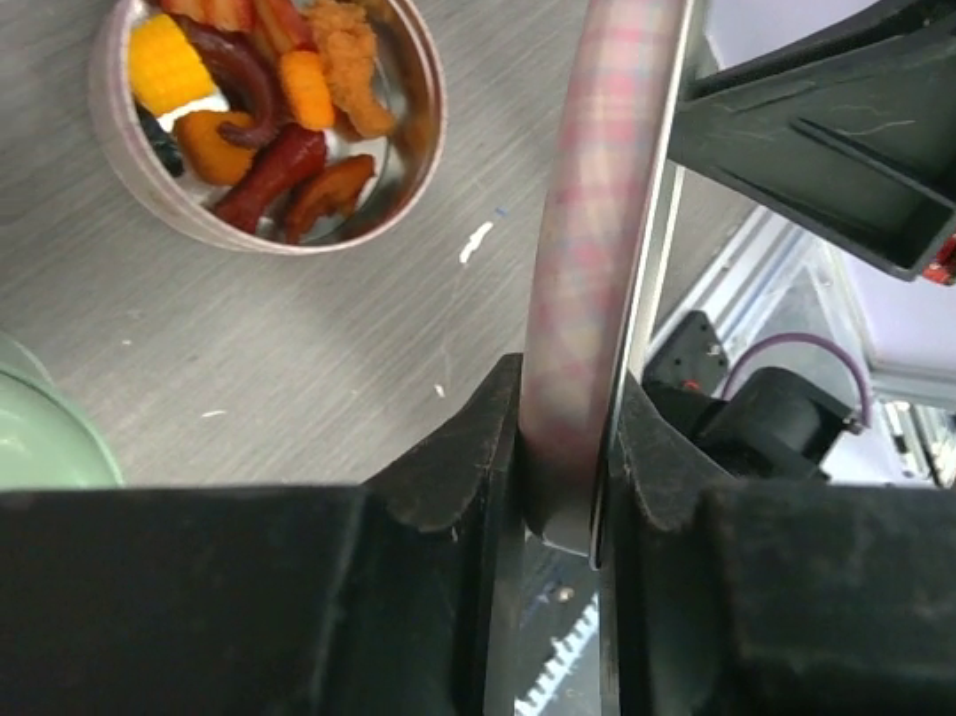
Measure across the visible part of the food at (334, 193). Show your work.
Physical size ≈ 5.0 cm
Endpoints: (284, 219), (373, 174)
Size in the image = √((373 - 284)² + (219 - 174)²) = 100 px
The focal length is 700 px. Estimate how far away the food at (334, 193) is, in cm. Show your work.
Distance from the camera = focal length × physical size / size in the image = 700 × 5.0 / 100 = 35.0 cm
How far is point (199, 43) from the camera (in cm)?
29.0
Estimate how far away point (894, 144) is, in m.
0.184
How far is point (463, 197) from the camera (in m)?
0.415
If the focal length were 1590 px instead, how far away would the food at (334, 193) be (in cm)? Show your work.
Distance from the camera = focal length × physical size / size in the image = 1590 × 5.0 / 100 = 79.5 cm
